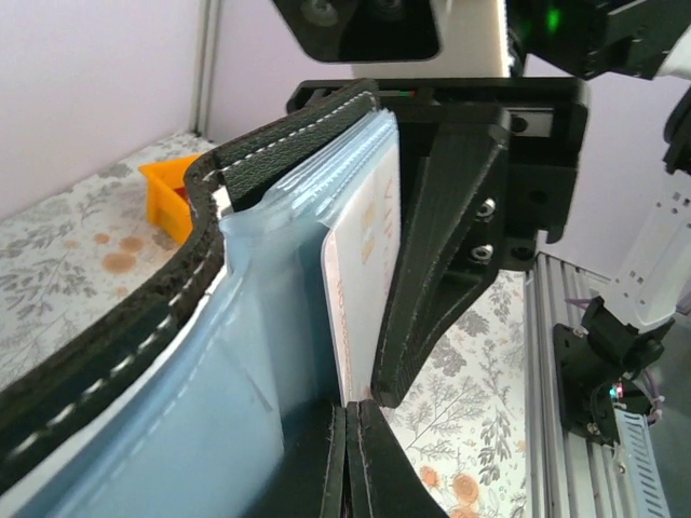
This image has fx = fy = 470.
Input: Estimate the camera's range to pixel [395, 185]. Report lengths in cm.
Output: ~11.8 cm.
Input: Estimate the camera's range to pixel [393, 144]. Report lengths in cm.
Output: ~11.3 cm.
Input: Estimate the camera's range to pixel [256, 302]. Report lengths in cm.
Output: ~7.7 cm.
Input: Estimate the camera's range to pixel [280, 107]. Report lengths in cm.
Output: ~90.2 cm.
Input: Estimate the camera's range to pixel [113, 77]. Report lengths in cm.
Output: ~68.1 cm.
Input: Estimate the camera's range to pixel [639, 366]. Report lengths in cm.
Output: ~56.4 cm.
Input: depth of pixel [104, 267]
Report lengths in cm.
Output: ~57.7 cm.
